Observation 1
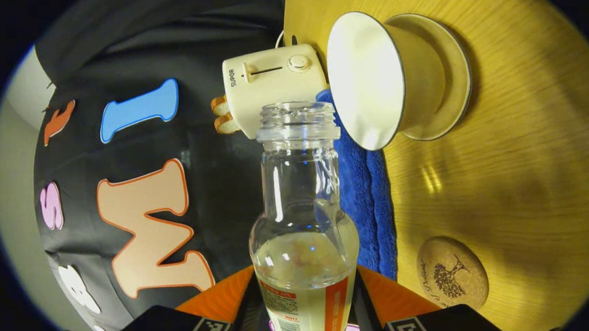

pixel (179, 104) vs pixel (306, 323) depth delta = 39.8 centimetres
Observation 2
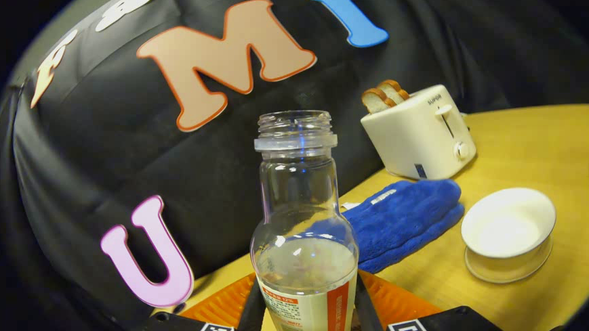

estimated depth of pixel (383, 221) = 24.6 centimetres
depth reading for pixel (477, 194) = 22.0 centimetres
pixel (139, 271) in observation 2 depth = 38.0 centimetres
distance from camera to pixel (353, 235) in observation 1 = 9.6 centimetres
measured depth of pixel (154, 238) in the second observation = 41.4 centimetres
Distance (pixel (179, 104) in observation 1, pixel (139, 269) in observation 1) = 49.5 centimetres
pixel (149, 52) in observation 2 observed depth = 39.9 centimetres
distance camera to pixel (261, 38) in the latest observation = 44.3 centimetres
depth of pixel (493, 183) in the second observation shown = 21.4 centimetres
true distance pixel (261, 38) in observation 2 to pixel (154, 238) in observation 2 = 59.8 centimetres
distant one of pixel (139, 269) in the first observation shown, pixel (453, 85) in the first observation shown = pixel (139, 269) in the first observation shown
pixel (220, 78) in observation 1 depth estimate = 50.1 centimetres
